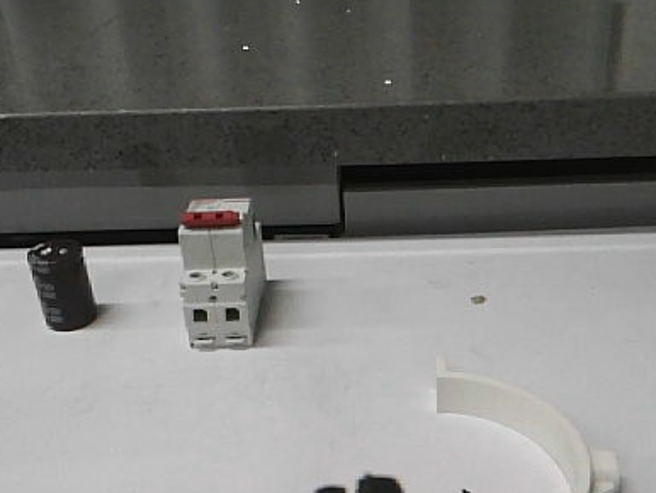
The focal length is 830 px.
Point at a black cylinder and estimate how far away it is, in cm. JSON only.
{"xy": [58, 269], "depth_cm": 47.4}
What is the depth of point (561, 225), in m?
0.585
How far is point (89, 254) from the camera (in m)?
0.578
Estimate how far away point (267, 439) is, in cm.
40.1
